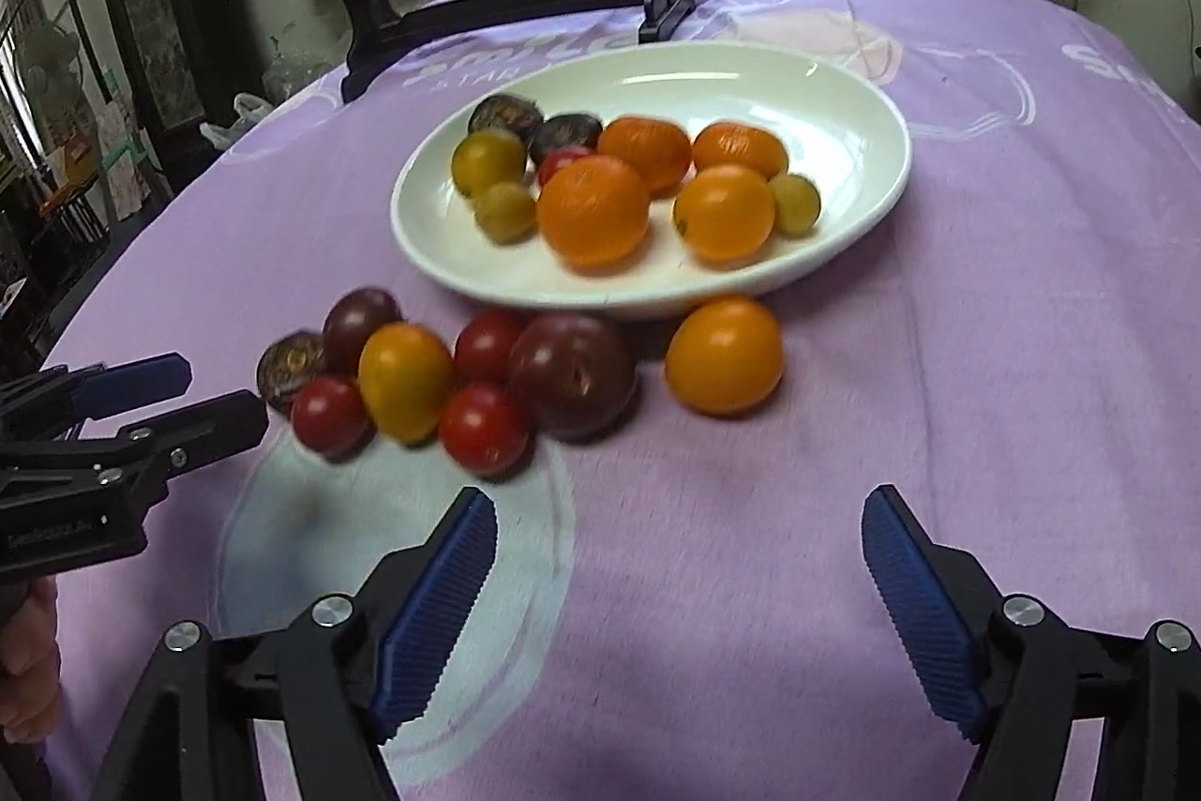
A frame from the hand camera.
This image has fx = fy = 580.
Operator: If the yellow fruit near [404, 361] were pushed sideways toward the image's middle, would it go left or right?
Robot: Right
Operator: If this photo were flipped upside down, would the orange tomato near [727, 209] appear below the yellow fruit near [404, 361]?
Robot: Yes
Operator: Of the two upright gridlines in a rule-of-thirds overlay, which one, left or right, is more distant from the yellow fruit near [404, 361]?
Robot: Right
